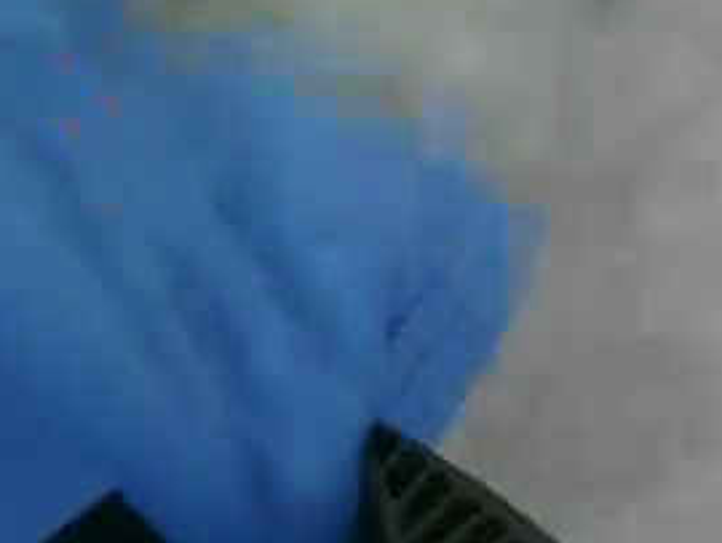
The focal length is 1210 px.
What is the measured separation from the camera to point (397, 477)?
4.85 inches

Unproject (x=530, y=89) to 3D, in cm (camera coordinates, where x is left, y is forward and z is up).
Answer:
(-3.2, 22.8, 3.4)

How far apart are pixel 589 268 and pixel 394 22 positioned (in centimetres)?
6.2

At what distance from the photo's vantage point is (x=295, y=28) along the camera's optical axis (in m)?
0.206

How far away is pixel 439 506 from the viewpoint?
4.49 inches

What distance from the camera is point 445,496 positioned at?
11.8 centimetres

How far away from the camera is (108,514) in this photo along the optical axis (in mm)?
113

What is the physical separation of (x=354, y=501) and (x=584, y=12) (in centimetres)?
13.8

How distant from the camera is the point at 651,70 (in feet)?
0.787

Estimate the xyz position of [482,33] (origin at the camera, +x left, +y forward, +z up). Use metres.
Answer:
(-0.022, 0.223, 0.044)

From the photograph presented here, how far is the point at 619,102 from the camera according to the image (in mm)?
237

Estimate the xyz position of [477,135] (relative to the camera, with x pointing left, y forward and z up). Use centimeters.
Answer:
(-2.2, 22.3, 2.5)

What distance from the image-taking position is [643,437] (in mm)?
245

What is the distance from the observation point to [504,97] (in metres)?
0.226
